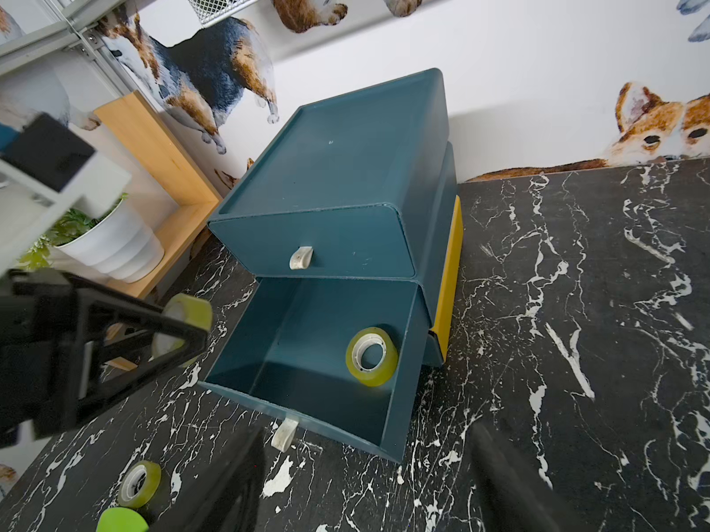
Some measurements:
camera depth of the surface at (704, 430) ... 22.7 cm
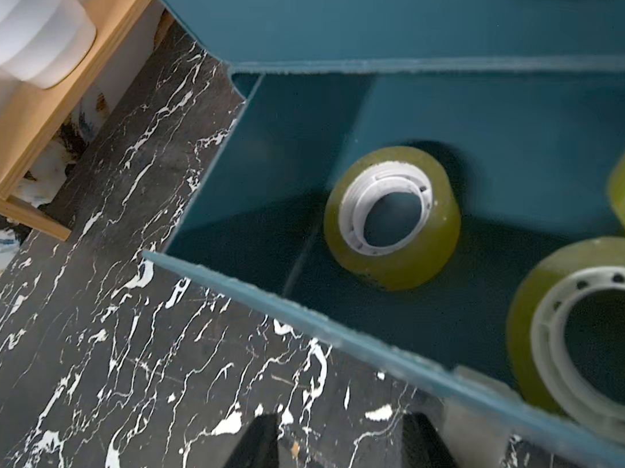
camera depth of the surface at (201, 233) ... 15.4 cm
